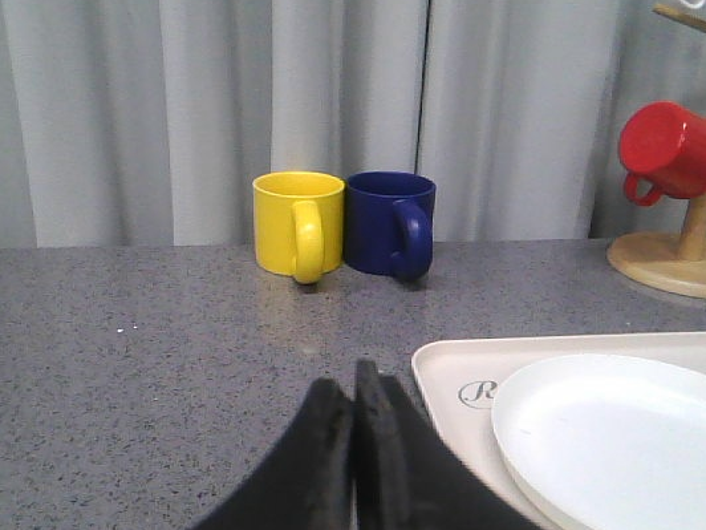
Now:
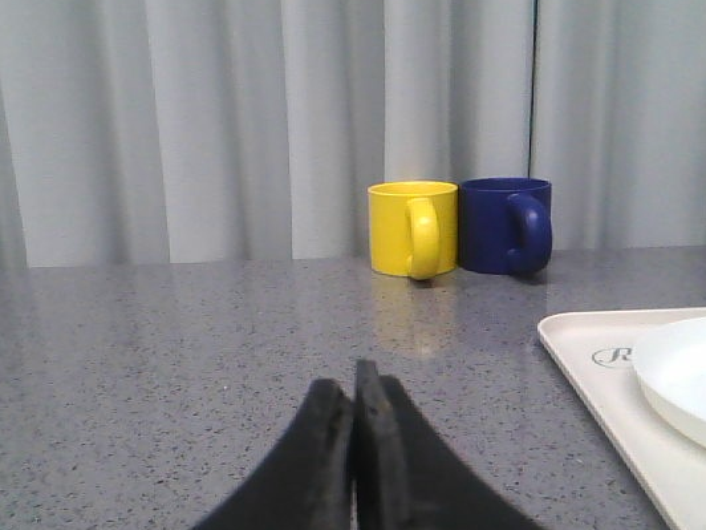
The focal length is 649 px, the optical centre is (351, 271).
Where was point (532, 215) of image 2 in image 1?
[415, 225]
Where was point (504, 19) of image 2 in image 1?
[396, 8]
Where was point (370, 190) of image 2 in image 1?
[256, 185]
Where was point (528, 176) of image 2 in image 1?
[415, 170]
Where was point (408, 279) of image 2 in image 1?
[292, 280]
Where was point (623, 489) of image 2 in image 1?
out of view
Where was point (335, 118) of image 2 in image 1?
[217, 101]
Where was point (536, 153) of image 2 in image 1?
[424, 146]
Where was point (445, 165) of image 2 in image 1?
[333, 154]
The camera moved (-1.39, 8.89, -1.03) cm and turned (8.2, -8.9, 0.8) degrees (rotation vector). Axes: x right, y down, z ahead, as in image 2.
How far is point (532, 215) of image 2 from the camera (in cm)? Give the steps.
Same point in image 1: (415, 225)
Lens distortion: small
Corrected for the turn = (415, 225) rotated by (-8.2, 8.9, -0.8) degrees = (519, 317)
Parallax in y = 317 - 215 = 102 px
Pixels from centre = 317 - 271 = 46 px
Depth = (focal length · move down - pixels from centre · move ahead) / parallax = (649 · 8.89 - 46 · (-1.03)) / 102 = (5769.61 - (-47.38)) / 102 = 5816.99 / 102 = 57.0 cm
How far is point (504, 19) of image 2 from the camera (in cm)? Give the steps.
Same point in image 1: (396, 8)
Lens distortion: small
Corrected for the turn = (396, 8) rotated by (-8.2, 8.9, -0.8) degrees = (492, 105)
Parallax in y = 105 - 19 = 86 px
Pixels from centre = 105 - 271 = -166 px
Depth = (focal length · move down - pixels from centre · move ahead) / parallax = (649 · 8.89 - (-166) · (-1.03)) / 86 = (5769.61 - 170.98) / 86 = 5598.63 / 86 = 65.1 cm
